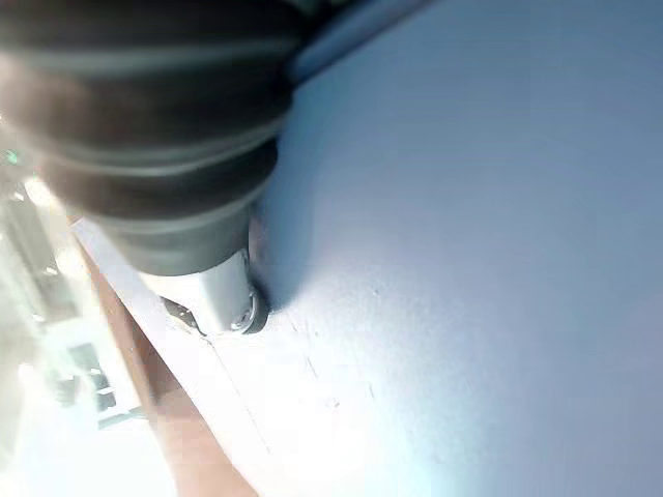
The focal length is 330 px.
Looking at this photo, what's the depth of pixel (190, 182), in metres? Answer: 0.069 metres
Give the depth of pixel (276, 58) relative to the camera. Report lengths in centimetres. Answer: 6.3 centimetres
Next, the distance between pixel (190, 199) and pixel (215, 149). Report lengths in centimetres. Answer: 1.3 centimetres
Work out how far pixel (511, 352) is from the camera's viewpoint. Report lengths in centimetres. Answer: 6.4 centimetres
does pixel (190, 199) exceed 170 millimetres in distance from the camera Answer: Nope
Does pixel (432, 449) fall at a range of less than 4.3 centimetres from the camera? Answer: Nope
